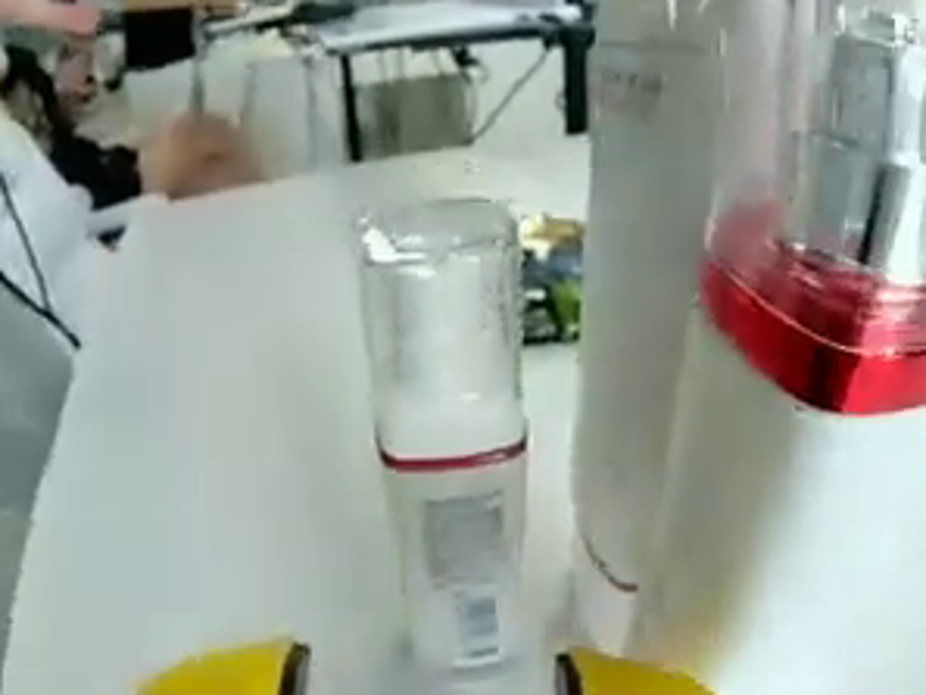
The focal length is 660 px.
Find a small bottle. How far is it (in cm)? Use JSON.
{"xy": [441, 263], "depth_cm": 10.4}
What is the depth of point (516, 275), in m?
0.111
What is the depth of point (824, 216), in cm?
6.6
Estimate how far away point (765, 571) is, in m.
0.080
